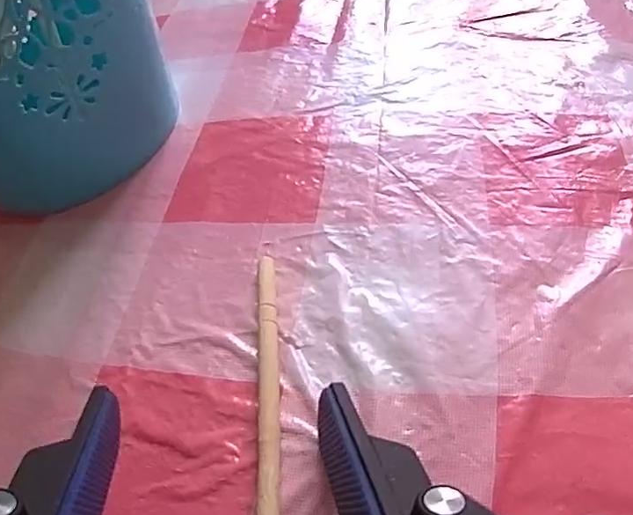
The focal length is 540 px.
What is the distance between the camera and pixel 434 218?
16.9cm

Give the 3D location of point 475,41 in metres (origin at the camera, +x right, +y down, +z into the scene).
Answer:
(0.077, -0.098, 0.230)

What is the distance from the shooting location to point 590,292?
0.464 feet

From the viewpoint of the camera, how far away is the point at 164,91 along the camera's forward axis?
211 millimetres

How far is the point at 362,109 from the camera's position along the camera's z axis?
209 mm

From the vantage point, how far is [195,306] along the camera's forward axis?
160mm

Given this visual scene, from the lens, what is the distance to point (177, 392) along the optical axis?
141 mm

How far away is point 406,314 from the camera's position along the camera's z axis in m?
0.148

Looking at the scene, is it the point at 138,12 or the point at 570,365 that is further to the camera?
the point at 138,12

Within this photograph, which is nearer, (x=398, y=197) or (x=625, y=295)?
(x=625, y=295)

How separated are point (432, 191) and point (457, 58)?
84 millimetres

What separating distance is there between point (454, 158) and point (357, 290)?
0.064m

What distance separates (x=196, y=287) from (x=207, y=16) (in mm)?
195

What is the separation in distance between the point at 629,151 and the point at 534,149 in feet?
0.126

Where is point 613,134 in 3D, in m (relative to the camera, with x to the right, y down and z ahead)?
(0.115, -0.046, 0.180)

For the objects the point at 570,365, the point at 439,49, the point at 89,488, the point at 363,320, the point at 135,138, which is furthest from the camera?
the point at 439,49

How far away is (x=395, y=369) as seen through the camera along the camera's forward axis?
138 mm

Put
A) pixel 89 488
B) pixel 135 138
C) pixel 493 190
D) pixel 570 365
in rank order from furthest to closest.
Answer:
1. pixel 135 138
2. pixel 493 190
3. pixel 570 365
4. pixel 89 488

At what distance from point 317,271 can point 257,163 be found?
0.058m

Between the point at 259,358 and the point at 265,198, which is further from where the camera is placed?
the point at 265,198

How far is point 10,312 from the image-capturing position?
16.8 cm

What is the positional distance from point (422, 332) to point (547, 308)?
0.120ft

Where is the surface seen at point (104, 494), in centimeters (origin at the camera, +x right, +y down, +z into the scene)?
(-4.2, 4.9, 9.8)
